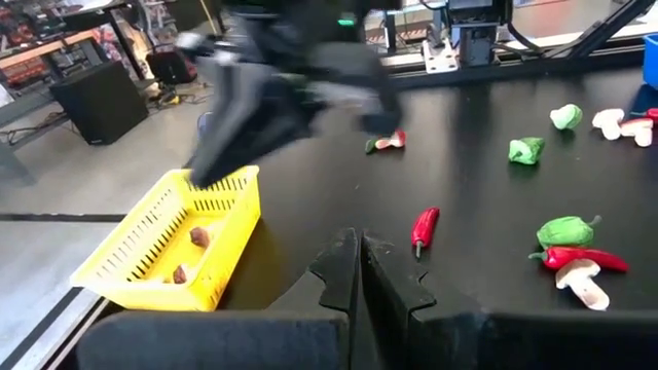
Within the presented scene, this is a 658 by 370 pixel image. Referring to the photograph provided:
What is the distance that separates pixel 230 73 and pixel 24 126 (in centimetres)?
435.3

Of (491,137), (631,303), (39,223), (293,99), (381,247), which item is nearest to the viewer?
(381,247)

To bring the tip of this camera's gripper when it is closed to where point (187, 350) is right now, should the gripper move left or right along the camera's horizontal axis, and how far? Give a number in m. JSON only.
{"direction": "left", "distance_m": 0.025}

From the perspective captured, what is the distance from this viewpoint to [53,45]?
292.4 cm

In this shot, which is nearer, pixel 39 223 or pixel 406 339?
pixel 406 339

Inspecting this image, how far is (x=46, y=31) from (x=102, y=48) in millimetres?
426

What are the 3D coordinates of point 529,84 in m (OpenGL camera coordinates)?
(0.295, 0.153, -0.489)

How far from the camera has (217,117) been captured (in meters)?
0.188

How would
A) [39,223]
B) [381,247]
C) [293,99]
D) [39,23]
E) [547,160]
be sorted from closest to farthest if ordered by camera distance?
[381,247]
[293,99]
[547,160]
[39,223]
[39,23]

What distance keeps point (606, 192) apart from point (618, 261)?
9.0 cm

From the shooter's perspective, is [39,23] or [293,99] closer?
[293,99]

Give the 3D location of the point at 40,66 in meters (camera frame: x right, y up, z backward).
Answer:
(-2.915, 1.220, -3.305)

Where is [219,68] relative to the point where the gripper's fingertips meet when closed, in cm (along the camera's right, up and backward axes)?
(-7.4, 8.8, -8.0)

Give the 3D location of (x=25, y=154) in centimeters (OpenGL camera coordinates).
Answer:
(-280.2, 30.4, -301.6)

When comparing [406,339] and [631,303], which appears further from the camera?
[631,303]

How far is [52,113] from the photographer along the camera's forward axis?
343.8 cm

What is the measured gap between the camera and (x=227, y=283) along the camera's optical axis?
0.296m

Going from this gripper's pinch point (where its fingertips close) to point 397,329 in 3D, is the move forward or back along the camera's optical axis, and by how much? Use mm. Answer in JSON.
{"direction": "back", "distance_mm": 41}

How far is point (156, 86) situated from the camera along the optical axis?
3.784 meters

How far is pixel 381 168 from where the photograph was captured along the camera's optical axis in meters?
0.393

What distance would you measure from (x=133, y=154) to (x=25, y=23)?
1759 mm

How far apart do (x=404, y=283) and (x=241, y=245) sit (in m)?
0.269

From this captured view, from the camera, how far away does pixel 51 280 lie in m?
1.596

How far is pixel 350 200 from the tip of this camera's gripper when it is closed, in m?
0.247

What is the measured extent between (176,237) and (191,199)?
46 mm

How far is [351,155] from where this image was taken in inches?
16.81

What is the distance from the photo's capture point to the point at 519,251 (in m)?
0.264
